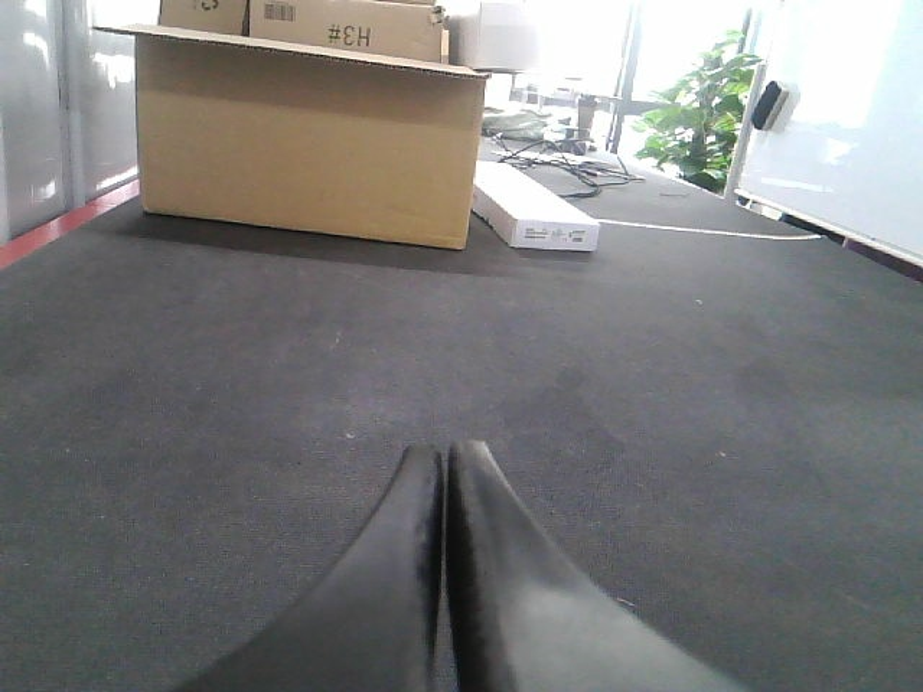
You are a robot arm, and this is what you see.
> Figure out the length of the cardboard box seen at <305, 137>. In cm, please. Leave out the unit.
44.3
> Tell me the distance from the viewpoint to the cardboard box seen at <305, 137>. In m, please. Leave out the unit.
0.941
